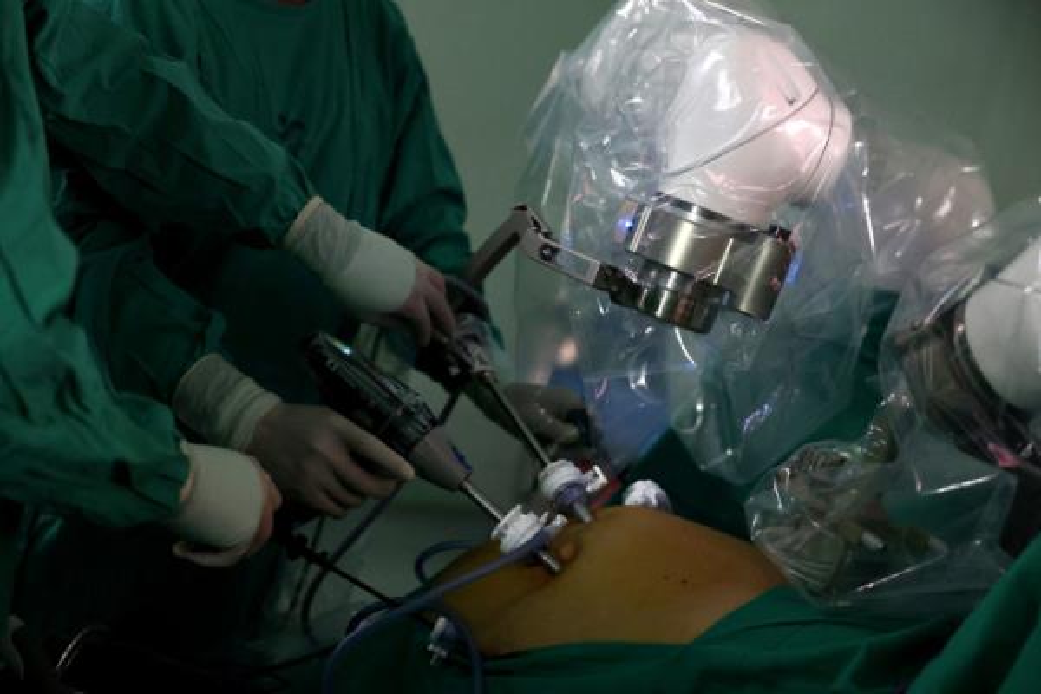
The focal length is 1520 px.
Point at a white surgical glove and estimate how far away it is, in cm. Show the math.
Location: (288, 439)
Edges: (179, 382), (391, 491)
Apparent span = √((391 − 179)² + (491 − 382)²) = 238 px
Actual span ≈ 22.0 cm
Depth = focal length × actual span / apparent span = 1520 × 22.0 / 238 = 140.5 cm
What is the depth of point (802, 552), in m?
1.185
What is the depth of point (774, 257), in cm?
121.7
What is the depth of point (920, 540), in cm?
113.4
